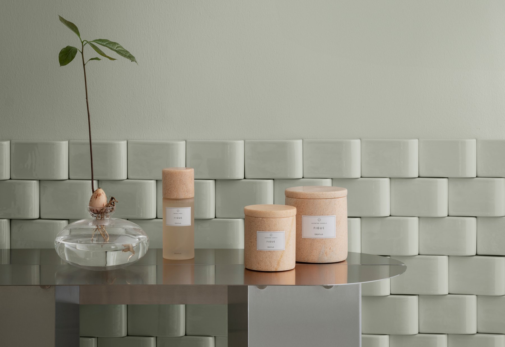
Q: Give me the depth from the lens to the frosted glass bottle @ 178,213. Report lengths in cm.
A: about 105.1 centimetres
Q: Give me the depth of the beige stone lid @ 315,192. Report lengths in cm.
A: about 103.6 centimetres
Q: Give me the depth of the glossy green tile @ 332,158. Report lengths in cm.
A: about 116.9 centimetres
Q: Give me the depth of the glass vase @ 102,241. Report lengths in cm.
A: about 100.4 centimetres
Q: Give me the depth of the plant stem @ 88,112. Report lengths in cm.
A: about 106.6 centimetres
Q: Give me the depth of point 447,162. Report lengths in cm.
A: about 116.2 centimetres
